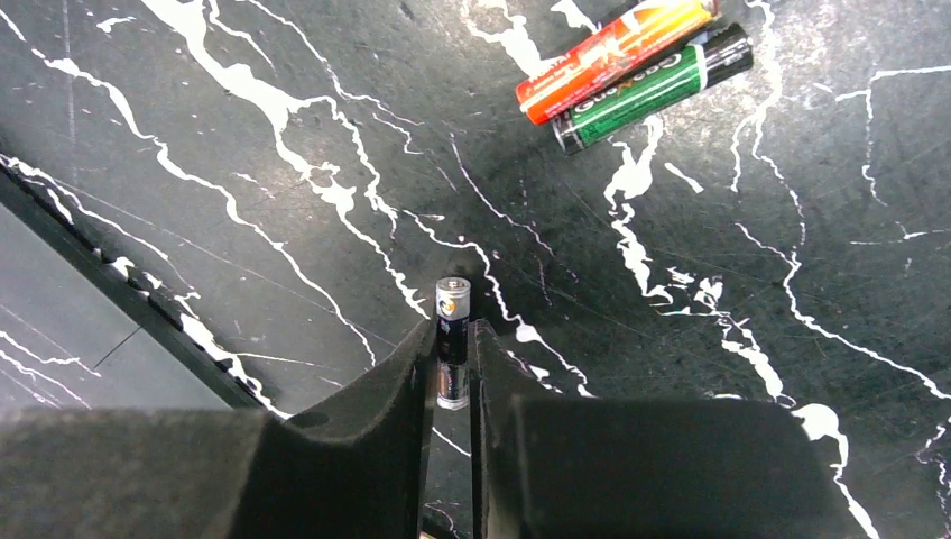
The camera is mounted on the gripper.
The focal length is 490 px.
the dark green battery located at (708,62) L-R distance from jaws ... 2 inches to the right.
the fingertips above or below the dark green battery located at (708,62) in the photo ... Below.
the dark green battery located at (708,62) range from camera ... 4 inches.
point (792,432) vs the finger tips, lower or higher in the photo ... Lower.
